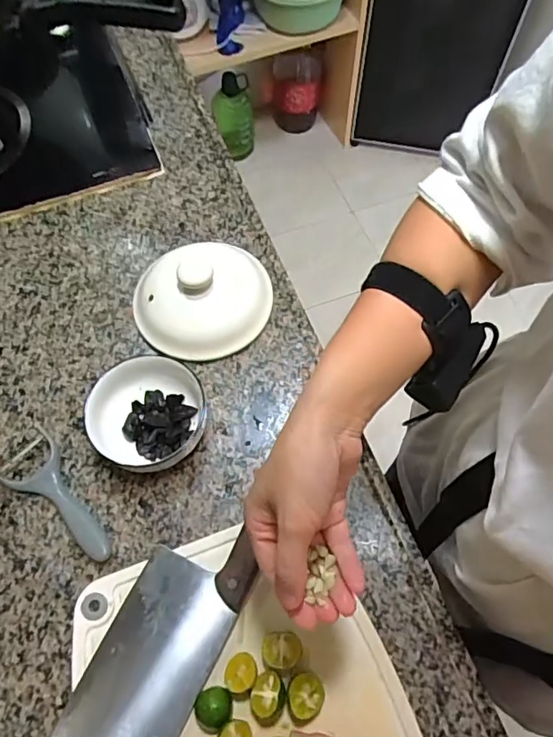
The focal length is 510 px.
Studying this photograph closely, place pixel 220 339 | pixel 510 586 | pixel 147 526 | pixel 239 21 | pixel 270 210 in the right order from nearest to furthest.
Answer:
pixel 510 586 < pixel 147 526 < pixel 220 339 < pixel 239 21 < pixel 270 210

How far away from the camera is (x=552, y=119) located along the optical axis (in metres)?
0.26

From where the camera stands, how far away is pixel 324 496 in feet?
1.00

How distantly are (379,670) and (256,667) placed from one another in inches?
4.05

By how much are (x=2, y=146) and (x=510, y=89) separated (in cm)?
68.3

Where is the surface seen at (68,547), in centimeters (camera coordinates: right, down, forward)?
(-19.6, 16.9, 46.5)

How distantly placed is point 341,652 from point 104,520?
24.6 centimetres

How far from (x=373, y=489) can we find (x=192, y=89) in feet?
2.10

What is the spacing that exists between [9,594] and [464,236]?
0.48 metres

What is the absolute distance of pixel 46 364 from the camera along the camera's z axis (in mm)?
557

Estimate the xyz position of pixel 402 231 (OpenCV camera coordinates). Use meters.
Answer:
(0.086, -0.093, 0.354)

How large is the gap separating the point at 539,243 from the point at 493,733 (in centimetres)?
37.8

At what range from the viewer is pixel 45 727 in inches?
15.76

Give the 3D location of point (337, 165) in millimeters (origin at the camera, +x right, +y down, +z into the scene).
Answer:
(223, -741, 1897)

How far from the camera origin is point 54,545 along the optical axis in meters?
0.47

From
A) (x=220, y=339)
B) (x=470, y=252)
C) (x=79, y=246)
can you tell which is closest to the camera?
(x=470, y=252)

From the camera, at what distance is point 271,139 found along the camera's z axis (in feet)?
6.36

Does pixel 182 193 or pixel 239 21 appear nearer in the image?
pixel 182 193

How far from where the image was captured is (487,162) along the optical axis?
0.999ft

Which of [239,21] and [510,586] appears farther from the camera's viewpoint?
[239,21]

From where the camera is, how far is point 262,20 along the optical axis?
1538 millimetres

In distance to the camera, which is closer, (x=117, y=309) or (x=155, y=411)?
(x=155, y=411)

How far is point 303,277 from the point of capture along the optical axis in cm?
167.7
